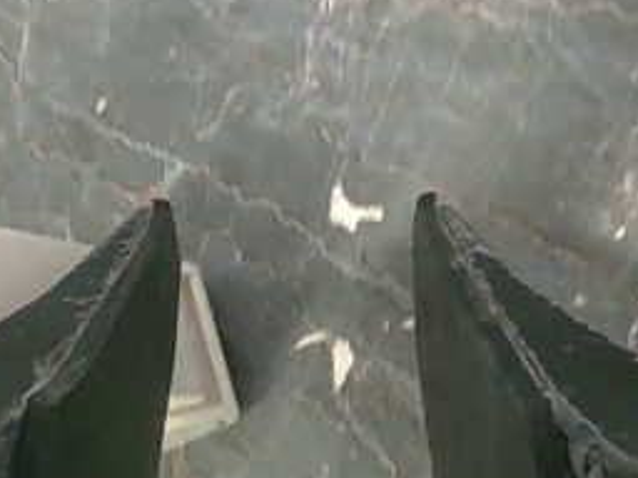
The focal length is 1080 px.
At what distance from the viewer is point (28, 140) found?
0.229 meters

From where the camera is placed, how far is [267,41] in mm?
193

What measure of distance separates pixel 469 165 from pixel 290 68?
40 millimetres

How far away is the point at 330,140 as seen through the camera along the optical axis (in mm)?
185

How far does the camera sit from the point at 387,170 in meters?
0.179

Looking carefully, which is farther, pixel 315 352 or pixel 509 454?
pixel 315 352

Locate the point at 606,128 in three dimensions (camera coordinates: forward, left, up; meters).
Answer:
(0.158, -0.042, 0.016)

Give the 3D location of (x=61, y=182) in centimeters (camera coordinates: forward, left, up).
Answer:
(22.2, 5.3, 1.2)

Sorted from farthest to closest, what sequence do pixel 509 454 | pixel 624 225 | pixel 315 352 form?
pixel 315 352, pixel 624 225, pixel 509 454

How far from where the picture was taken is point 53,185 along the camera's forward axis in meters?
0.224

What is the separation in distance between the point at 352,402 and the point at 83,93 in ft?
0.286

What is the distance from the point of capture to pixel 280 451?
18.9cm

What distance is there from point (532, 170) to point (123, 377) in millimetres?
83

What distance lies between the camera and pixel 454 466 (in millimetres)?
110

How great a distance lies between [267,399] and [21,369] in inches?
4.10

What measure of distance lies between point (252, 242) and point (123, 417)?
9.2 centimetres

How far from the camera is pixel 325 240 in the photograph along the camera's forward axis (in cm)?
18.5

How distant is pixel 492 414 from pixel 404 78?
98mm

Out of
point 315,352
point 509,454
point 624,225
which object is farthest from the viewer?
point 315,352

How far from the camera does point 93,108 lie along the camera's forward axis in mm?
218

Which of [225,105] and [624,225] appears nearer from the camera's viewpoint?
[624,225]

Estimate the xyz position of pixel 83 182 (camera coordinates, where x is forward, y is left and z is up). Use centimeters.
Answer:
(21.8, 4.8, 1.2)
